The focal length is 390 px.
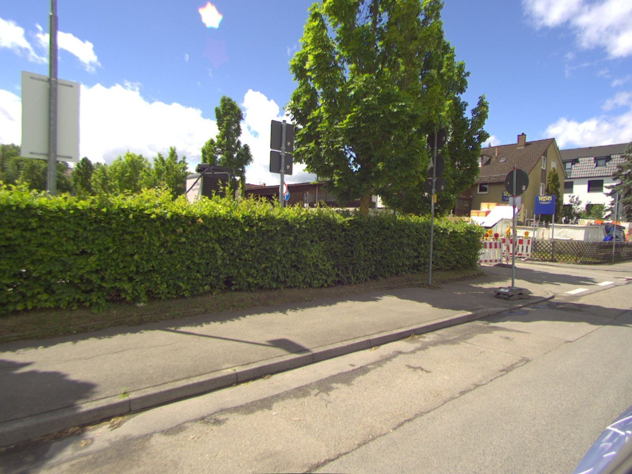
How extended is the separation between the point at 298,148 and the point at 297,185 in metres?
30.9

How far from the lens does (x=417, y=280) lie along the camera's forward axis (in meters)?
10.1

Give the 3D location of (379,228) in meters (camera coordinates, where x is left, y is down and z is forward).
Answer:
(-1.54, -0.19, 9.56)

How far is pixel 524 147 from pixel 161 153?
3703 cm

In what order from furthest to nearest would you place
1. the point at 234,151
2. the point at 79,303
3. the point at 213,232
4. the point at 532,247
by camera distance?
1. the point at 234,151
2. the point at 532,247
3. the point at 213,232
4. the point at 79,303

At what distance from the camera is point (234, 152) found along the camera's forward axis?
28.4 meters

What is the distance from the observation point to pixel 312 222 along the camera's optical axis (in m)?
8.03

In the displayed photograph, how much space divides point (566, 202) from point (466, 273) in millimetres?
36583

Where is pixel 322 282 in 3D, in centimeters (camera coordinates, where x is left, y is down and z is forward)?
(-13, 96, 858)

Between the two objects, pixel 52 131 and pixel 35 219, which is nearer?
pixel 35 219

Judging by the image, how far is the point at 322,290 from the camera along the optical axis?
805 centimetres

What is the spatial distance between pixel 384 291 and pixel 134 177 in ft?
130

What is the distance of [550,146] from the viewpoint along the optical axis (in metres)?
40.8

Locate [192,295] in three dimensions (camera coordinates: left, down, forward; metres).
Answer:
(2.08, 0.95, 6.57)

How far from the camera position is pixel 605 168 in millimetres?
47107

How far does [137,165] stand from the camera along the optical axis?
1654 inches

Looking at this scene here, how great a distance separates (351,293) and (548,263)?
14.4 m

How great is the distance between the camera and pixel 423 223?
10.7 meters

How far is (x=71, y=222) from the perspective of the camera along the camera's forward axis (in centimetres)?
521

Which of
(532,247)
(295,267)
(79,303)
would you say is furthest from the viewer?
(532,247)

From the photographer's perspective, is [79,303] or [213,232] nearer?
[79,303]

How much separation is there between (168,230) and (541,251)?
19.5m

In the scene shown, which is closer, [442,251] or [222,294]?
[222,294]
